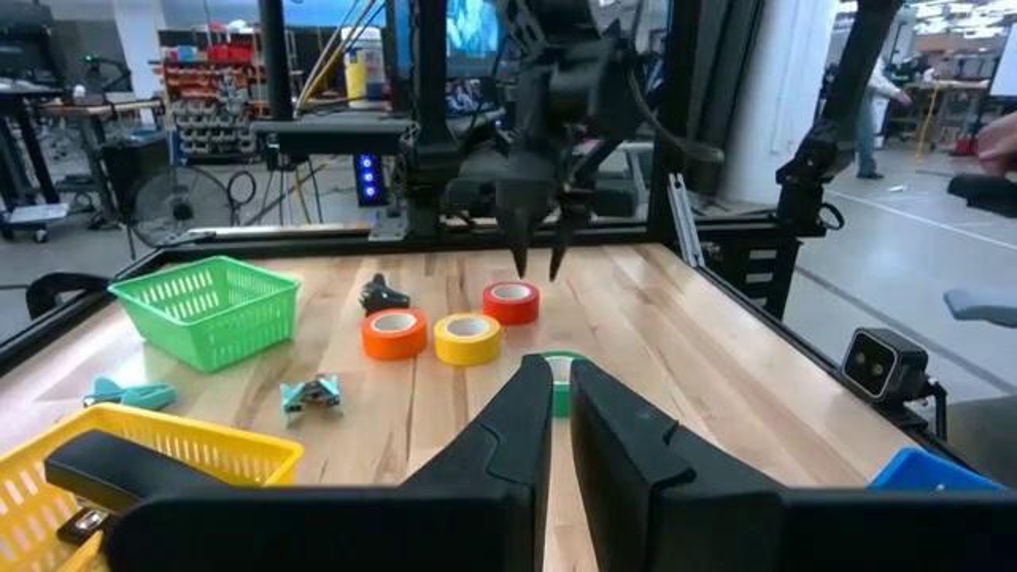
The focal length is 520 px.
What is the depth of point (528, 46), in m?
0.429
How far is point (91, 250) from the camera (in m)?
2.508
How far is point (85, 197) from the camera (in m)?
3.037
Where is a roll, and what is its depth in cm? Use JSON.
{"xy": [510, 299], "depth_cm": 53.8}
